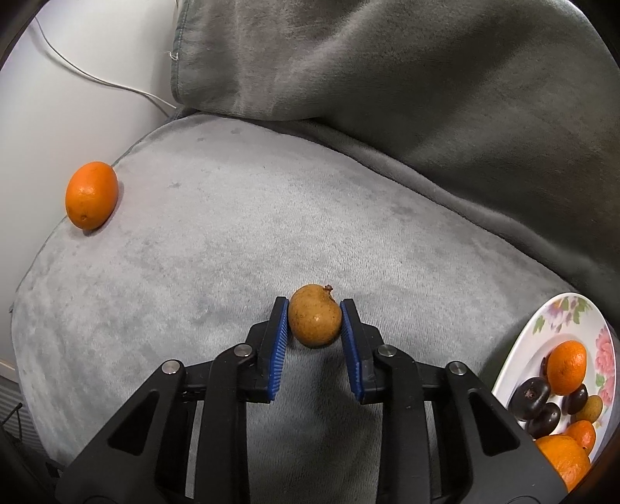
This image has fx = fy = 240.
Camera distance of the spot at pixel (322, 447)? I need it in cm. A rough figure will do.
Approximately 8 centimetres.

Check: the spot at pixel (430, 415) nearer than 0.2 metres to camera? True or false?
True.

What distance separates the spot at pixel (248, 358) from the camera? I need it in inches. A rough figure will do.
Roughly 3 inches from the viewpoint.

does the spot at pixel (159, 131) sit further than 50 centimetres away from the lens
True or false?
False.

